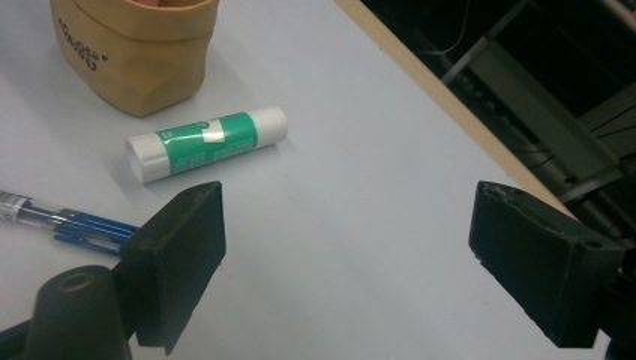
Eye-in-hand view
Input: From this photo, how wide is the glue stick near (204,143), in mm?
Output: 24 millimeters
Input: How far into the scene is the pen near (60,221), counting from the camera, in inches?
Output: 5.7 inches
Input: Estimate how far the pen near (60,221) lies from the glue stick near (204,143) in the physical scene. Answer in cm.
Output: 7.5 centimeters
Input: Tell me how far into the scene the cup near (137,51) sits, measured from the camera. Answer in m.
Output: 0.160 meters
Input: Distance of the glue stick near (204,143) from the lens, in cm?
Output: 18.3 centimeters
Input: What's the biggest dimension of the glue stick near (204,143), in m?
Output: 0.096 meters
